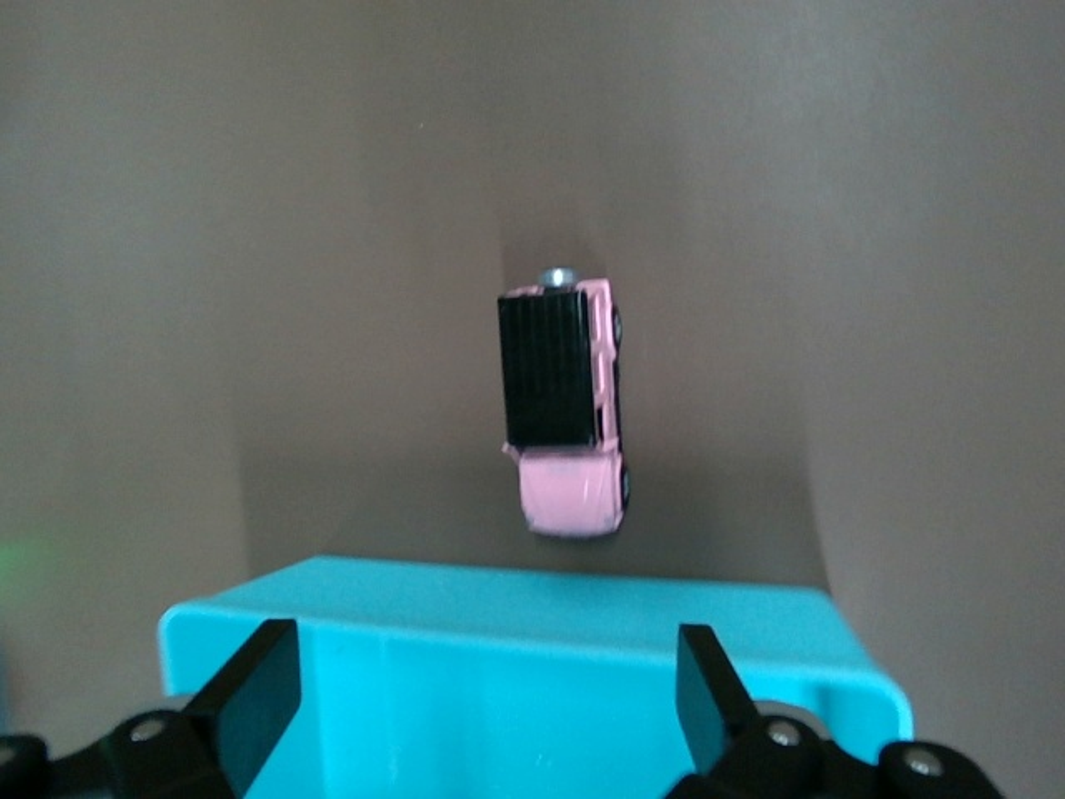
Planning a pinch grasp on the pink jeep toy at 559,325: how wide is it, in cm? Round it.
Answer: approximately 5 cm
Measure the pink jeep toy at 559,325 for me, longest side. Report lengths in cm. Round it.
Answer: approximately 13 cm
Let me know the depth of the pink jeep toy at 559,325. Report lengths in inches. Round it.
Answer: approximately 11 in
